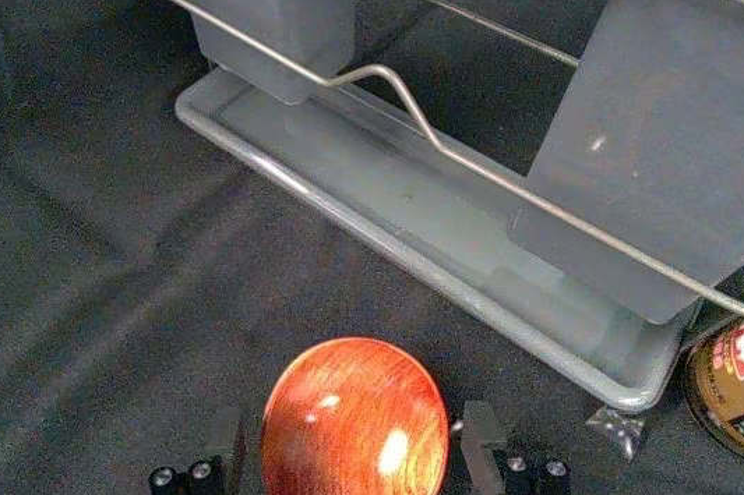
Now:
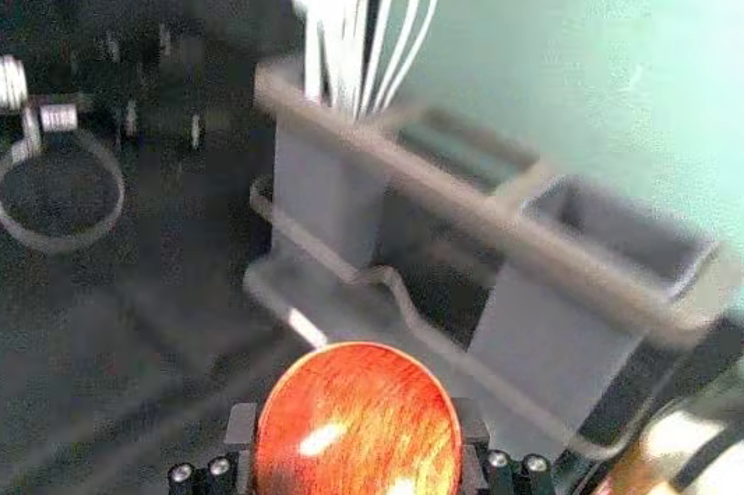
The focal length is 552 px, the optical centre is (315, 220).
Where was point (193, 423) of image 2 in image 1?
[141, 331]
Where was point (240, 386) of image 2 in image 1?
[198, 268]
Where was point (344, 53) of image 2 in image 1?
out of view
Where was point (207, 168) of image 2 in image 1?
out of view
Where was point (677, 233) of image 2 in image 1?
out of view
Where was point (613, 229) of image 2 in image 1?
out of view
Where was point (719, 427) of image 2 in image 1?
out of view
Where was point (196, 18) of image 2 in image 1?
out of view
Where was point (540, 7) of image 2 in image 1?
out of view
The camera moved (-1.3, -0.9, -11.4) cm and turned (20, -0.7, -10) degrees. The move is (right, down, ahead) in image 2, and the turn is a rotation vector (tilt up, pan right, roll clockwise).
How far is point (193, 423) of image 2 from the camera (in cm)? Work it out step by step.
Same point in image 1: (141, 331)
Lens distortion: small
Corrected for the turn = (141, 331) rotated by (-20, 0.7, 10) degrees = (88, 516)
Parallax in x = 88 - 193 = -105 px
Pixels from centre = 88 - 315 = -227 px
Depth = (focal length * move right - pixels from centre * move ahead) / parallax = (552 * (-1.3) - (-227) * (-11.4)) / (-105) = (-717.6 - 2587.8) / (-105) = -3305.4 / (-105) = 31.5 cm
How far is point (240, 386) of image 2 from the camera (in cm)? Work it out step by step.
Same point in image 1: (198, 268)
Lens distortion: small
Corrected for the turn = (198, 268) rotated by (-20, 0.7, 10) degrees = (170, 452)
Parallax in x = 170 - 240 = -70 px
Pixels from centre = 170 - 315 = -145 px
Depth = (focal length * move right - pixels from centre * move ahead) / parallax = (552 * (-1.3) - (-145) * (-11.4)) / (-70) = (-717.6 - 1653) / (-70) = -2370.6 / (-70) = 33.9 cm
